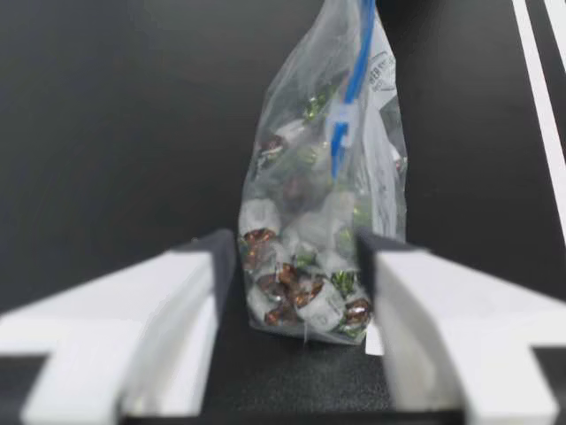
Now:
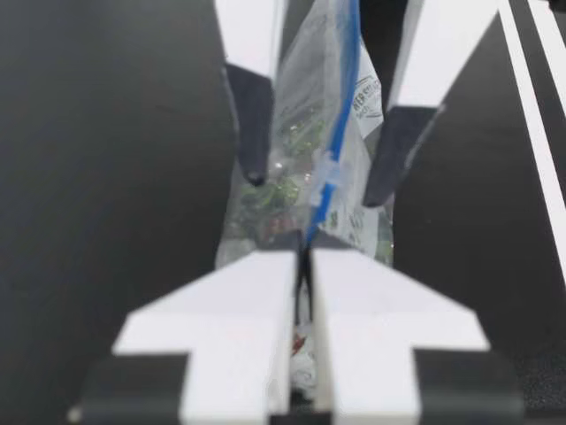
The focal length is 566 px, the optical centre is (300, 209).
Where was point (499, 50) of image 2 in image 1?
[507, 23]
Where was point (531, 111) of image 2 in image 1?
[537, 81]
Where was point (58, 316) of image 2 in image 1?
[92, 267]
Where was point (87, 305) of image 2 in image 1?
[118, 257]
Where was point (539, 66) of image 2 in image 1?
[547, 39]
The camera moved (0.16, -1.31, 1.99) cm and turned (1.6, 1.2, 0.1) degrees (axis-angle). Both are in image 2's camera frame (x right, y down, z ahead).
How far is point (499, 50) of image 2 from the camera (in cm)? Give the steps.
Same point in image 1: (507, 23)
Lens distortion: small
Without the rotation = (507, 23) rotated by (-1.6, -1.2, -0.1) degrees = (492, 41)
Parallax in y = 41 - 50 = -9 px, too small to triangulate
Depth by eye ≈ 43.0 cm
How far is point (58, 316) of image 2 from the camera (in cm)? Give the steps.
Same point in image 1: (92, 267)
Lens distortion: small
Without the rotation = (92, 267) rotated by (-1.6, -1.2, -0.1) degrees = (78, 284)
Parallax in y = 284 - 316 = -32 px
Pixels from centre = 284 - 209 = 75 px
Depth = (focal length · move down - pixels from centre · move ahead) / parallax = (566 · (-1.31) - 75 · 1.99) / (-32) = (-741.46 - 149.25) / (-32) = -890.71 / (-32) = 27.8 cm
